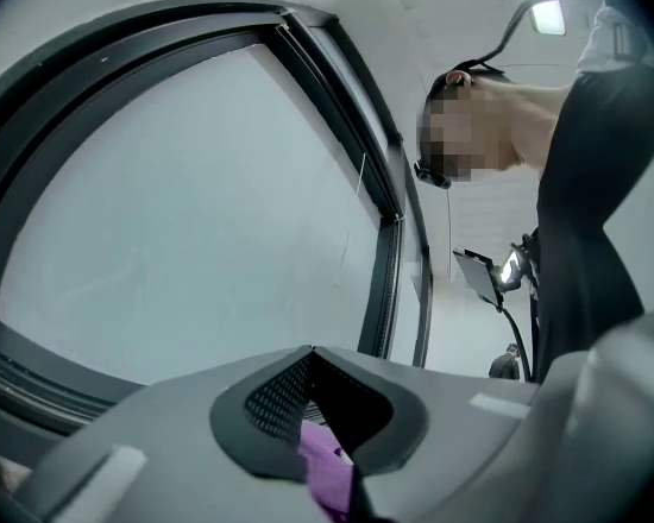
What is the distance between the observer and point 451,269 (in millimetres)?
2541

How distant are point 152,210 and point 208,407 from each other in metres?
0.243

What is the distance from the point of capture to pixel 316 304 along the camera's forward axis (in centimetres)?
42.9

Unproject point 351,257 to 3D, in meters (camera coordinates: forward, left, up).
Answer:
(0.565, -0.077, 0.013)

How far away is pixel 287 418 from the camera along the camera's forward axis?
0.244ft

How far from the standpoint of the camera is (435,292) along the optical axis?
101.09 inches

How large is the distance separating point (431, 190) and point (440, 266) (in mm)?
1484

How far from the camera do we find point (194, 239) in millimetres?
211

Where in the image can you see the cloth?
(326,483)

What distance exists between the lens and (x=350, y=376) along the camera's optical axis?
7.4 cm

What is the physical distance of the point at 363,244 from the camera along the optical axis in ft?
2.073

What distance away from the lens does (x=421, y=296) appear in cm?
212.0

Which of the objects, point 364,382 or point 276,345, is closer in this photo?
point 364,382

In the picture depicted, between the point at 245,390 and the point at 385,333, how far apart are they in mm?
632

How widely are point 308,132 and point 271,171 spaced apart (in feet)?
0.618

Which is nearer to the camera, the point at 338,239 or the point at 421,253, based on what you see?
the point at 338,239

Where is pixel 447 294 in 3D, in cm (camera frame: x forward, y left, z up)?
(250.0, -186.5, -49.7)

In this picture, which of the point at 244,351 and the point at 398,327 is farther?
the point at 398,327
